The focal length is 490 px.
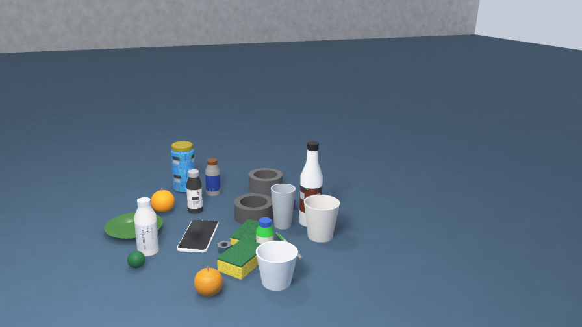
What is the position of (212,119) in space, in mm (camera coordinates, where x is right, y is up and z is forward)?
(-365, 205, 2300)

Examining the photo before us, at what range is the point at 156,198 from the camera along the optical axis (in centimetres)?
137.3

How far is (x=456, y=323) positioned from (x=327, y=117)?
1.51 m

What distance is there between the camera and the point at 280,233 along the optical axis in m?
1.31

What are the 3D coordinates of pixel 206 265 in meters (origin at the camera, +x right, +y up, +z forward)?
(-0.197, -0.239, 1.153)

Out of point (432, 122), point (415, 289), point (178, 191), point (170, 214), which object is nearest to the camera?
point (415, 289)

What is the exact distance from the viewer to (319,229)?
124.6cm

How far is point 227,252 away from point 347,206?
46.1cm

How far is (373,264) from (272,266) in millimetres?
275

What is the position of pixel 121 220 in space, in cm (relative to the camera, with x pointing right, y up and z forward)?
(-45.8, -15.3, 133.0)

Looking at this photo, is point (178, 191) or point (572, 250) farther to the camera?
point (178, 191)

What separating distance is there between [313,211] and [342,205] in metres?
0.27

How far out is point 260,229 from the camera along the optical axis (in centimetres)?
117.6

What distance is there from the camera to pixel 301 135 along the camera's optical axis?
2100 millimetres

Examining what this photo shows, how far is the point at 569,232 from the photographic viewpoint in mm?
1347

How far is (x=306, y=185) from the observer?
130.1cm

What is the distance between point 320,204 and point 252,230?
19.3 centimetres

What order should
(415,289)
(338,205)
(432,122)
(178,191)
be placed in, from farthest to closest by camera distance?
(432,122)
(178,191)
(338,205)
(415,289)

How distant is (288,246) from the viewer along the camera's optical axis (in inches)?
43.43

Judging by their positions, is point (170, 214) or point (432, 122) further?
point (432, 122)

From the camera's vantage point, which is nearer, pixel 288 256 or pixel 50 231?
pixel 288 256

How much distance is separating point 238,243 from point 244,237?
0.05 m

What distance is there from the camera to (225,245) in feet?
4.02
